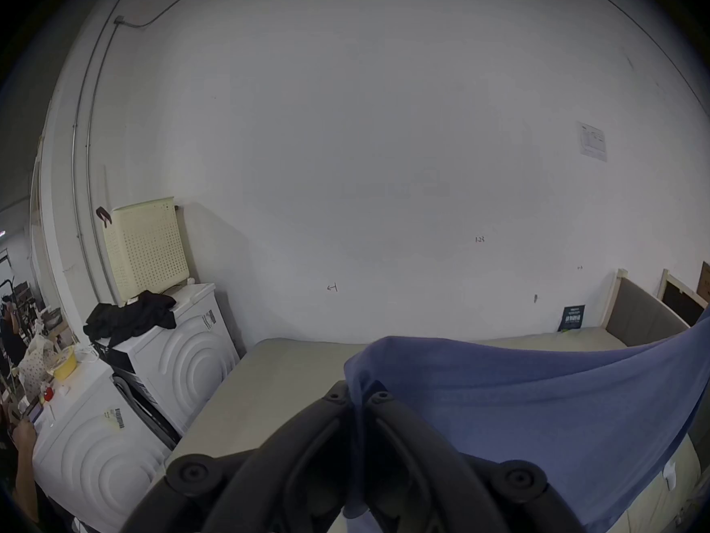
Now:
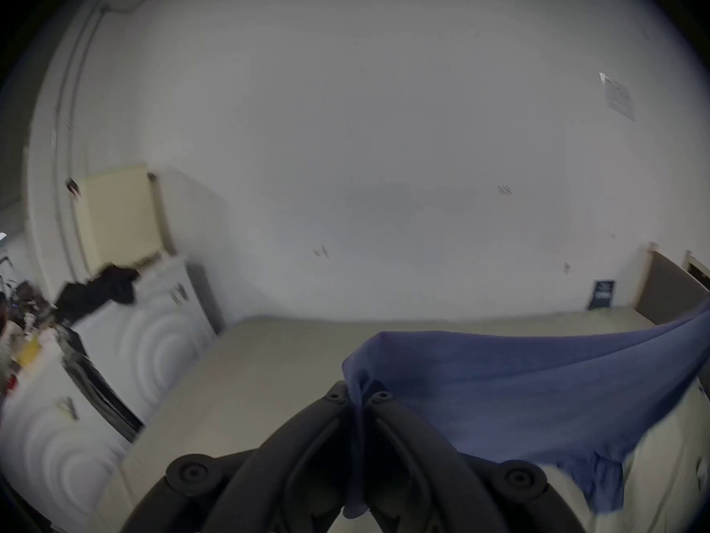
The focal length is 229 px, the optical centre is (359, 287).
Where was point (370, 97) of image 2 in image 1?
[377, 165]
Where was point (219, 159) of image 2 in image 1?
[246, 204]
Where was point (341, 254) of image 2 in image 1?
[349, 290]
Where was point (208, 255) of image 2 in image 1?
[232, 284]
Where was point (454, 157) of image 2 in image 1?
[442, 216]
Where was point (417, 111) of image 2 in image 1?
[414, 178]
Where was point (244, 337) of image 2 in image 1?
[269, 356]
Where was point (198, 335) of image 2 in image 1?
[225, 354]
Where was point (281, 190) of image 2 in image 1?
[302, 237]
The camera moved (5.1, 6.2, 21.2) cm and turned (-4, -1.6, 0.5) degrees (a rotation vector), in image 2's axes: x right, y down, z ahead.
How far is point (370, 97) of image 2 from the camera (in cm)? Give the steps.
Same point in image 1: (377, 165)
Lens distortion: too large to triangulate
Depth by eye: about 54.4 cm
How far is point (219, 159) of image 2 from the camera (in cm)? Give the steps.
Same point in image 1: (246, 204)
Lens distortion: too large to triangulate
Depth by eye: about 69.7 cm
